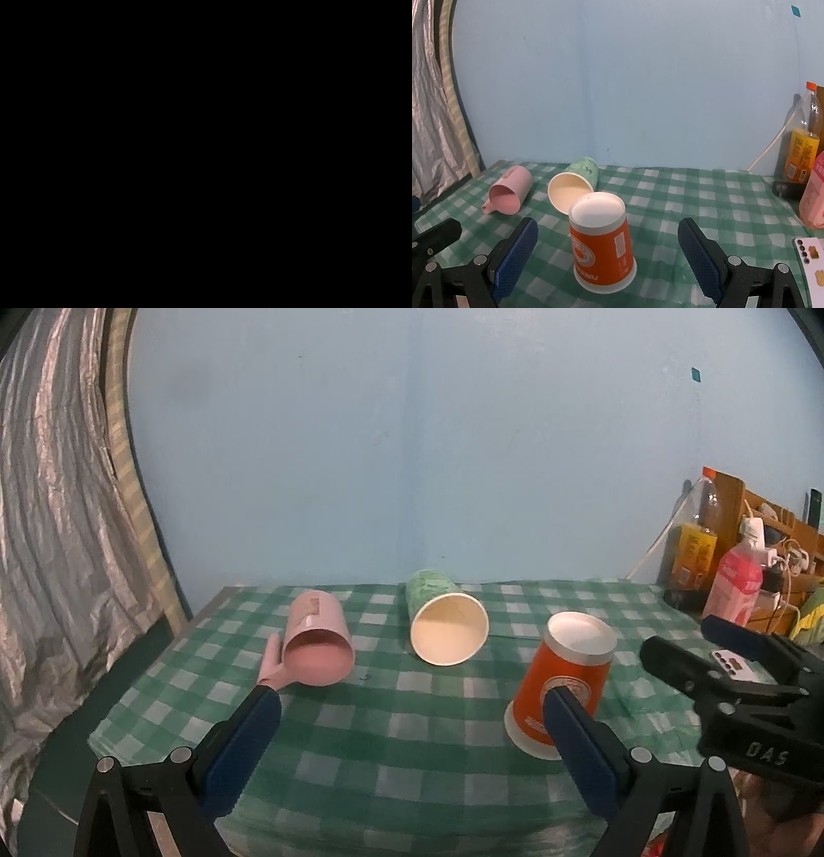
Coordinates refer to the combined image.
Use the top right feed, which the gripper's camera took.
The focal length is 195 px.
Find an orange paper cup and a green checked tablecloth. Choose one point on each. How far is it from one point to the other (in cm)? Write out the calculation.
Orange paper cup: at (602, 242), depth ≈ 17.7 cm
Green checked tablecloth: at (680, 204), depth ≈ 35.6 cm
Difference in the image plane ≈ 14.3 cm
Depth difference = 35.6 − 17.7 = 17.9 cm
Straight-line distance = √(difference in the image plane² + depth difference²) = √(14.3² + 17.9²) = 22.9 cm
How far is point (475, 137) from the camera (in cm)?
63.8
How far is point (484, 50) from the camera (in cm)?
45.7
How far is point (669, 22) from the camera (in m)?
0.317
